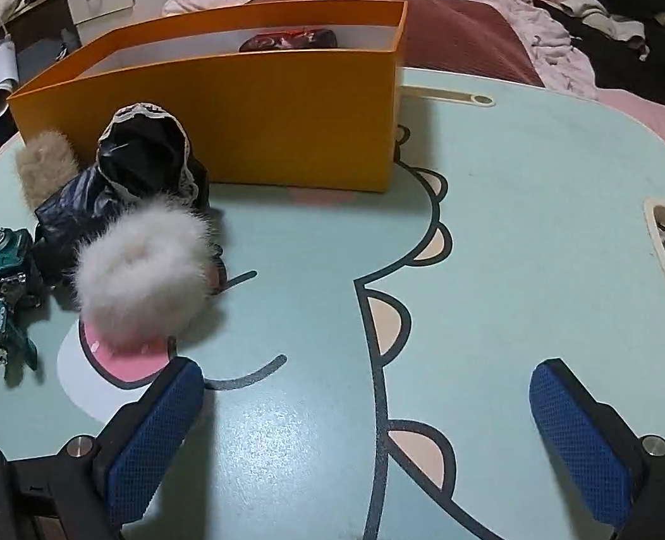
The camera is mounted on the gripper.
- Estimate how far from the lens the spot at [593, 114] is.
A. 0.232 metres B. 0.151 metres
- A
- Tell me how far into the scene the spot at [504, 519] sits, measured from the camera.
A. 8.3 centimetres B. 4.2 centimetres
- A
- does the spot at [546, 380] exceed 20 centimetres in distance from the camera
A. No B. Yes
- A
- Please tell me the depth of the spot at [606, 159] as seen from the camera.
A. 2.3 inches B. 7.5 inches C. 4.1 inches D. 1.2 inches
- B
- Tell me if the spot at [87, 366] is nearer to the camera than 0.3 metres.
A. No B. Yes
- B
